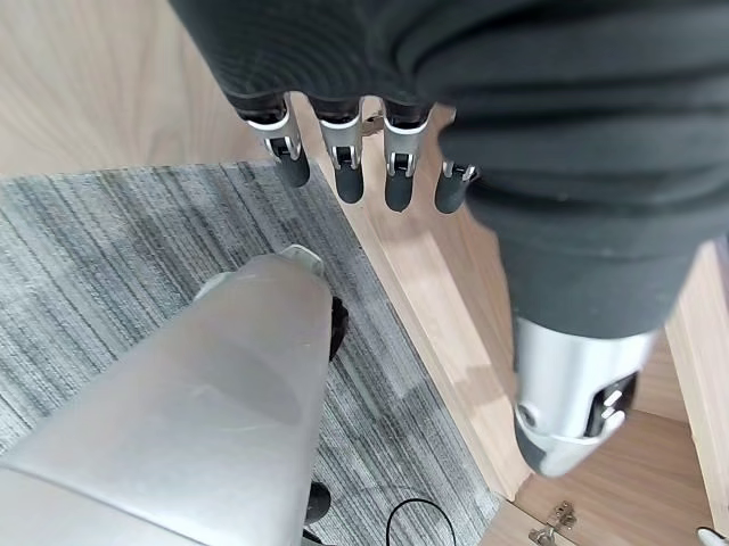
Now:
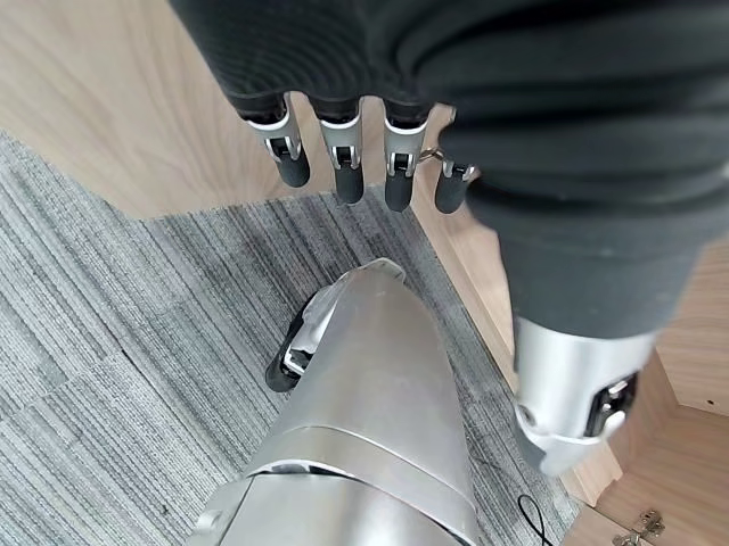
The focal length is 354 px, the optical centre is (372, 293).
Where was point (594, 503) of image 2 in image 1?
[512, 497]
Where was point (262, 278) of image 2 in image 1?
[147, 261]
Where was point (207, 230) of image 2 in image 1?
[73, 200]
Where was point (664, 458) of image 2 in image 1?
hidden
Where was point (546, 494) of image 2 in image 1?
[468, 490]
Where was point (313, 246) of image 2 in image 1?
[215, 227]
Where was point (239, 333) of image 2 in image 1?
[116, 328]
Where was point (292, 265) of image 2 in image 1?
[187, 248]
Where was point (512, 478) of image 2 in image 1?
[433, 476]
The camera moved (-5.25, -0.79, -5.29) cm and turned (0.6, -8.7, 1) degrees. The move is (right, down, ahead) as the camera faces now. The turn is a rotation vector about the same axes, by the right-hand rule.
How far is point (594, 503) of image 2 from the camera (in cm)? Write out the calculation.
Same point in image 1: (512, 497)
Lens distortion: small
Corrected for the turn = (512, 497) rotated by (-0.6, 8.7, -1) degrees = (584, 515)
Parallax in y = 515 - 503 = 12 px
Pixels from centre = 515 - 293 = 222 px
Depth = (focal length * move down - pixels from centre * move ahead) / parallax = (354 * (-0.79) - 222 * (-5.29)) / 12 = (-279.66 - (-1174.38)) / 12 = 894.72 / 12 = 74.6 cm
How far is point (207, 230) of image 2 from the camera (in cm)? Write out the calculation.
Same point in image 1: (73, 200)
Lens distortion: small
Corrected for the turn = (73, 200) rotated by (-0.6, 8.7, -1) degrees = (154, 218)
Parallax in x = 154 - 207 = -53 px
Pixels from centre = 154 - 372 = -218 px
Depth = (focal length * move right - pixels from centre * move ahead) / parallax = (354 * (-5.25) - (-218) * (-5.29)) / (-53) = (-1858.5 - 1153.22) / (-53) = -3011.72 / (-53) = 56.8 cm
